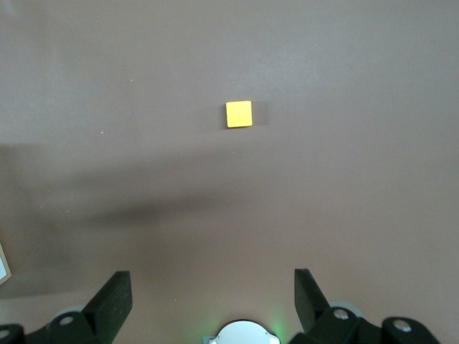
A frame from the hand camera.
gripper aperture needed for the block?
Answer:
5.3 centimetres
How far away does the block sit from the point where this was shot?
Answer:
56.8 centimetres
